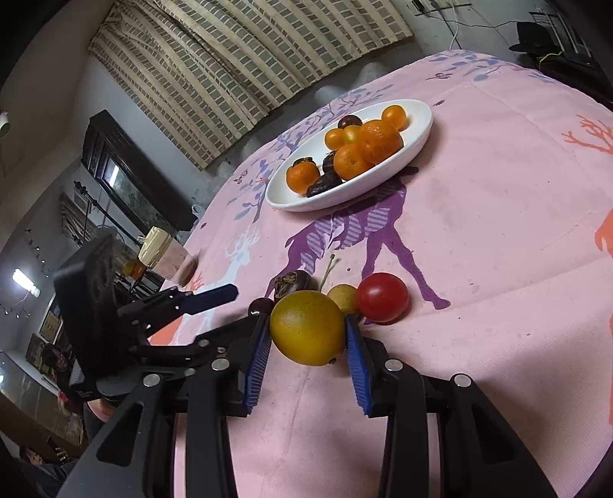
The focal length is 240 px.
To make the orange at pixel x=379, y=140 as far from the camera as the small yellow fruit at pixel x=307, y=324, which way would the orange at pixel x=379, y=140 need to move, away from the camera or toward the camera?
toward the camera
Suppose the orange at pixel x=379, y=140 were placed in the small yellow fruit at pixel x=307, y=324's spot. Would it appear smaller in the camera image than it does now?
no
